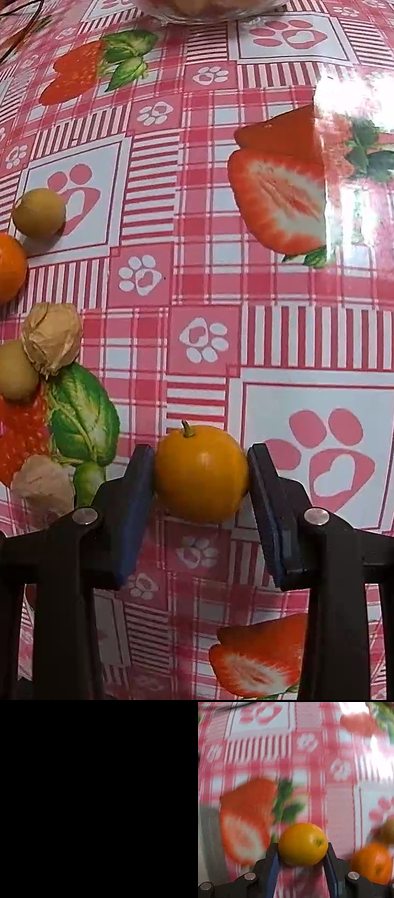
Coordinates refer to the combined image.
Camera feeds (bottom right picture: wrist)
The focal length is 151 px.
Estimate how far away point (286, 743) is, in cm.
13.4
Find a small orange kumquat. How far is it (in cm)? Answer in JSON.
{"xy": [303, 843], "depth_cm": 9.6}
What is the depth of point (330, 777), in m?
0.132
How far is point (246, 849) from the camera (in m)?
0.128
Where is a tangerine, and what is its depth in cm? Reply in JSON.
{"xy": [372, 863], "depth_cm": 9.9}
